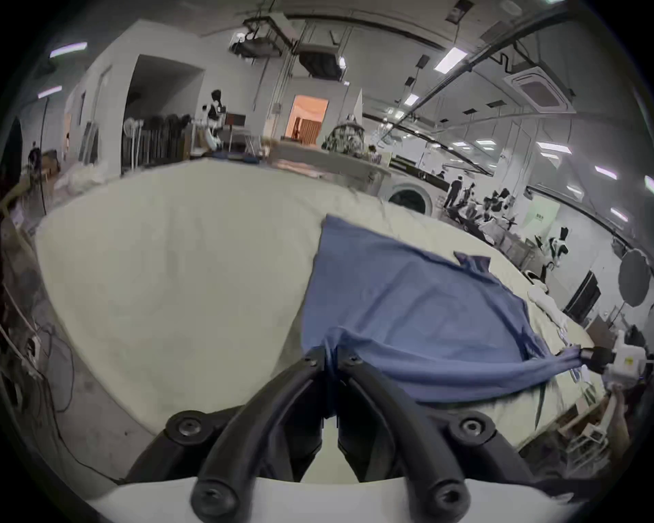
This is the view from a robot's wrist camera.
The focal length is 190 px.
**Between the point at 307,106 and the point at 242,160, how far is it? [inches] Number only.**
241.1

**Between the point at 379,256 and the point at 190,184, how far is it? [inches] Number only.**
22.7

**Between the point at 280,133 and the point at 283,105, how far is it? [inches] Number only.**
39.1

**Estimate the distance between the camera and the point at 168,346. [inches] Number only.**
5.6

